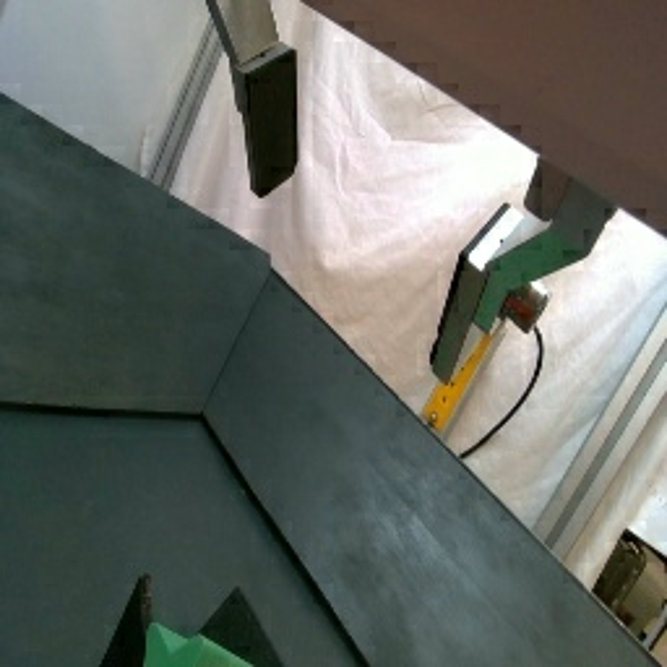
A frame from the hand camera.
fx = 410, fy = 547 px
For the point at x=194, y=407 versus the point at x=483, y=188, closer to the camera is the point at x=194, y=407.
From where the picture was taken, the point at x=431, y=379 is about 60.5 centimetres away.
The camera sees the point at x=280, y=603 at a depth of 37.6 centimetres.
Relative to the camera, the point at x=423, y=446 sits at a depth of 49.5 centimetres.
Between the point at x=290, y=415 and the point at x=194, y=407, the distance is 12.0 centimetres.
